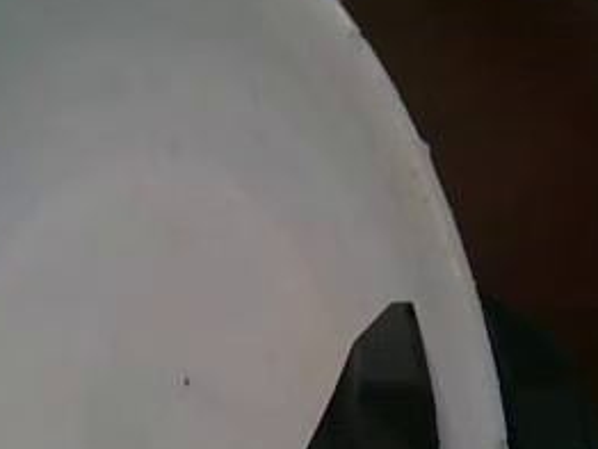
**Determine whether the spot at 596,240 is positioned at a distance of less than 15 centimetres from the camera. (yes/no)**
No.

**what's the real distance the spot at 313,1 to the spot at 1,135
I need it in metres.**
0.08 metres.

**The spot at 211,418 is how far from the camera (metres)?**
0.13 metres.

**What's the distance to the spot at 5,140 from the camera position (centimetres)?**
14 centimetres.

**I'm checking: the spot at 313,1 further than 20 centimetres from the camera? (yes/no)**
No.

